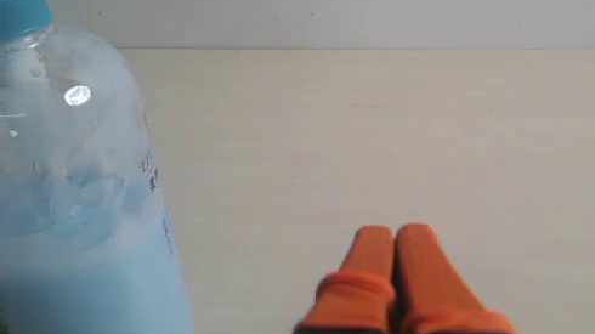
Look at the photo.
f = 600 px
how far till the fingertips are even with the bottle -> The bottle is 0.127 m ahead.
Tell me if the bottle is further right than the fingers. -> No
I'm the arm. In my wrist camera, how far is the bottle above or below where I'm pointing? -> Target offset 0.115 m down.
